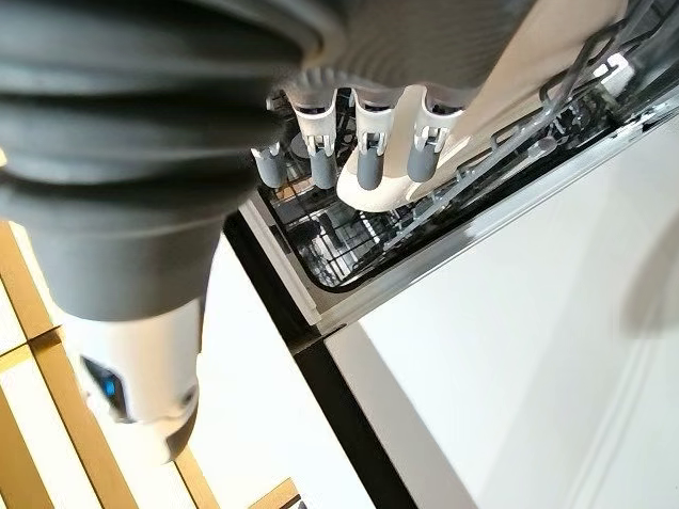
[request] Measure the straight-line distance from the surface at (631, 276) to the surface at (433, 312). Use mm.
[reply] 204 millimeters
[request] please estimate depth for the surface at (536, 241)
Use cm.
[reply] 31.8 centimeters
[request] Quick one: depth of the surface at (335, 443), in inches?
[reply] 8.7 inches
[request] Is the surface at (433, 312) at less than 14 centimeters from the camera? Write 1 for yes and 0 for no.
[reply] 0
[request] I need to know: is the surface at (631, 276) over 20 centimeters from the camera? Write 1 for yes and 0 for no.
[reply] 1
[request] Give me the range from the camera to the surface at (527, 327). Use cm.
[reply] 29.3 centimeters
